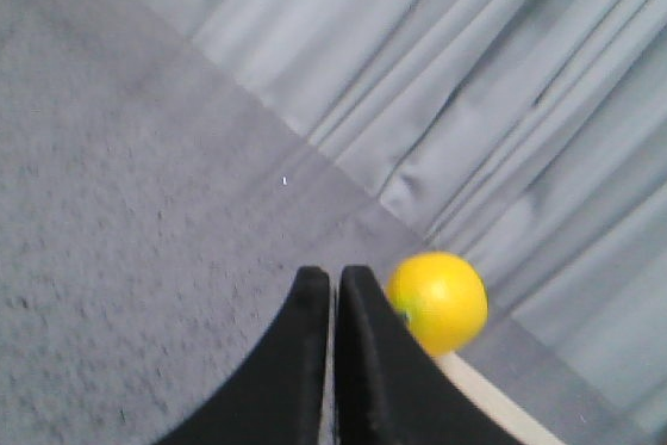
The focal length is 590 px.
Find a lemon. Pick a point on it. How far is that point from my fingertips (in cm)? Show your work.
Where the fingertips would meet: pixel (334, 308), depth: about 11.6 cm
Lemon: pixel (435, 290), depth: about 37.1 cm
Ahead = object depth - fingertip depth = 37.1 - 11.6 = 25.5 cm
Right of the fingertips: about 6.3 cm
Down from the fingertips: about 6.1 cm
Distance = sqrt(ahead^2 + right^2 + down^2) = sqrt(25.5^2 + 6.3^2 + 6.1^2) = 27.0 cm
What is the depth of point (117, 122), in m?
0.39
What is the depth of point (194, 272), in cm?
31.8
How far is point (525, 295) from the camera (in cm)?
81.4
